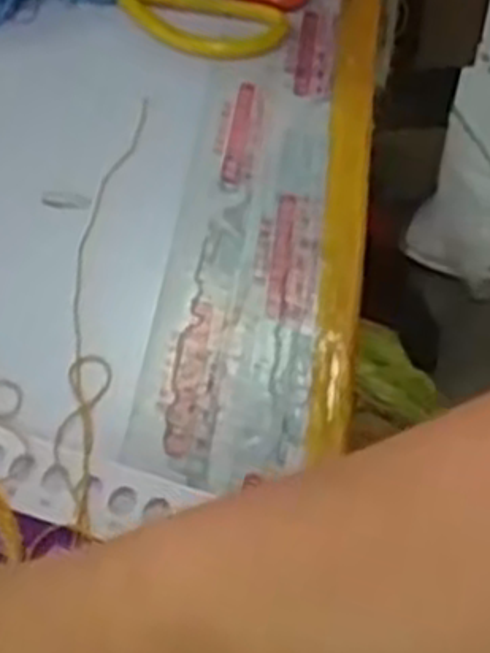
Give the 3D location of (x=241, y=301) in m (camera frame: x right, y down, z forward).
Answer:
(-0.001, -0.011, 0.488)

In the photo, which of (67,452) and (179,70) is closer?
(67,452)

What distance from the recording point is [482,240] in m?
1.340

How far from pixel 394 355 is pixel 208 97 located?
1.100 feet

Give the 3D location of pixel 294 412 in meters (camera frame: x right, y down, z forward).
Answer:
(0.019, 0.034, 0.453)

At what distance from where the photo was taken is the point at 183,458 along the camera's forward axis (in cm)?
43.9

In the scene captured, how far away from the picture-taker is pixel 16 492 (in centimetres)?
41.9

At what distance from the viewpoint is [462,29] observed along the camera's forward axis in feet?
3.781

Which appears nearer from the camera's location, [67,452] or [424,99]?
[67,452]

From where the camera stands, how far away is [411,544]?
32.0 cm

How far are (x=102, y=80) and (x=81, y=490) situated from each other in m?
0.254

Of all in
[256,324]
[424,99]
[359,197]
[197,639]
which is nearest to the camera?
[197,639]

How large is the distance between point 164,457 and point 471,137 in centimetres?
108.5

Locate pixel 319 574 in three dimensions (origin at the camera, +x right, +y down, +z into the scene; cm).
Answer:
(2.0, 6.8, 31.9)

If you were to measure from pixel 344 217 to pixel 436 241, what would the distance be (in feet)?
2.679

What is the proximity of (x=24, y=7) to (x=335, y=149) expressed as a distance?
0.680 ft

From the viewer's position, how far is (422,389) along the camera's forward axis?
2.899 feet

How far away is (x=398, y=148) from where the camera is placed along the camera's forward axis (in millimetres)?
1293

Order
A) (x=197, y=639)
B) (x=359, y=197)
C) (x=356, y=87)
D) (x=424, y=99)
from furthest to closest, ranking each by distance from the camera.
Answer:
(x=424, y=99) > (x=356, y=87) > (x=359, y=197) > (x=197, y=639)

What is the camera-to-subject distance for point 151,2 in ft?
2.045

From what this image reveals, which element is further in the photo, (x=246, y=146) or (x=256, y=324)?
(x=246, y=146)

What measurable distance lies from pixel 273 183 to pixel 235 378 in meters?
0.122

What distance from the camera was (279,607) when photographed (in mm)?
320
